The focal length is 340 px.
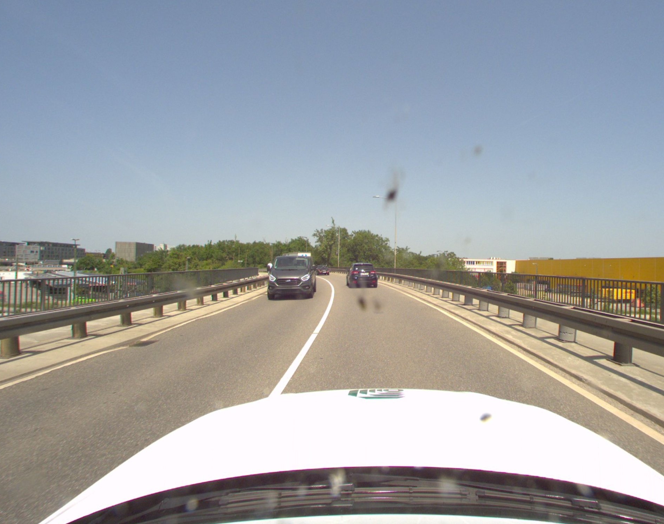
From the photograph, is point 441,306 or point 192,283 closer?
point 441,306

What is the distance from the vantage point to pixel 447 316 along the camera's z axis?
363 inches

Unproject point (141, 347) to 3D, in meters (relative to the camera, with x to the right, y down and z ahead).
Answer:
(-3.65, 1.64, 7.05)

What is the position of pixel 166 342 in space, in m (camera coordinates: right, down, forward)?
(-3.37, 1.63, 7.46)

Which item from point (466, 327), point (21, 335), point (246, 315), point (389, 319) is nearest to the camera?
point (21, 335)

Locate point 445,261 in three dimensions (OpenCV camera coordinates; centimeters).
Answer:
(2395, -16, 6877)

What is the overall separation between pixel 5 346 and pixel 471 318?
9.07 m

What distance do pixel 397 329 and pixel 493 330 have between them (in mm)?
2081

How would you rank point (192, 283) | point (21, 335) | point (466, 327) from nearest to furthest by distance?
1. point (21, 335)
2. point (466, 327)
3. point (192, 283)

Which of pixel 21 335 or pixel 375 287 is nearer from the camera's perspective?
pixel 21 335

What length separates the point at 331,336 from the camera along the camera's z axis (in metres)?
7.24

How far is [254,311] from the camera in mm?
11906

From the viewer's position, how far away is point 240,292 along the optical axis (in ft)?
59.6

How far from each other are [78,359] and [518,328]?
8.17 meters

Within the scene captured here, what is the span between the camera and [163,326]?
29.3 feet

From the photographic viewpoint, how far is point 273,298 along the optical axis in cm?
1602

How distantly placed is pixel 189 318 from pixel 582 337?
9.74 m

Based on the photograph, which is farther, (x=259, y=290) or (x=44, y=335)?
(x=259, y=290)

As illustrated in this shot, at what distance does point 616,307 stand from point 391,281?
60.8ft

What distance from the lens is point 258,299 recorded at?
1583 centimetres

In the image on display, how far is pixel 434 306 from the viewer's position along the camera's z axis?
36.9 ft

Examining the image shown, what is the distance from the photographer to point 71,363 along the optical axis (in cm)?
597

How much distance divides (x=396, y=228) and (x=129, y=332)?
30953 mm
